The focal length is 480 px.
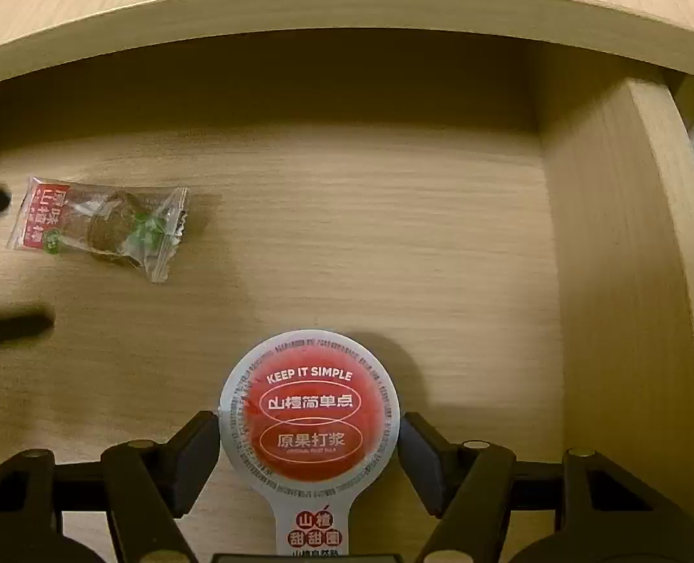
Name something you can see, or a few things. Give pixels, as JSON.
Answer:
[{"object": "red lid", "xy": [311, 422]}, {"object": "clear snack packet", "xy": [101, 224]}, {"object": "open wooden drawer", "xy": [617, 273]}]

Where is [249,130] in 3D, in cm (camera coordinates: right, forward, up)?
(-4.3, 21.0, 6.8)

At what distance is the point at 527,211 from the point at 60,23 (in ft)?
0.60

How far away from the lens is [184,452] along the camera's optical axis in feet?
0.31

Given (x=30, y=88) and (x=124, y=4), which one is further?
(x=30, y=88)

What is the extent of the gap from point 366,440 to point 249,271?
93 millimetres

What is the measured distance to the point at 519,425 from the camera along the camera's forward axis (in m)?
0.16

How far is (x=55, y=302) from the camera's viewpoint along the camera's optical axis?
191 mm

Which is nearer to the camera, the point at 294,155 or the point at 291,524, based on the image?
the point at 291,524

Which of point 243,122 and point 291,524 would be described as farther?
point 243,122

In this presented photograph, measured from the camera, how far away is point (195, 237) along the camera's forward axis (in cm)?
19.4

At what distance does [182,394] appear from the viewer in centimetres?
17.3

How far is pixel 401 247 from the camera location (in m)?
0.19

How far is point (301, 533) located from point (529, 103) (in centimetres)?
19.9

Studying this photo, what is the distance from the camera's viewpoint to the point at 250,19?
0.380ft

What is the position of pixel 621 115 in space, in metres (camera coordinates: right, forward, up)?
(0.083, 0.124, 0.050)

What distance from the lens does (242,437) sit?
0.12 metres
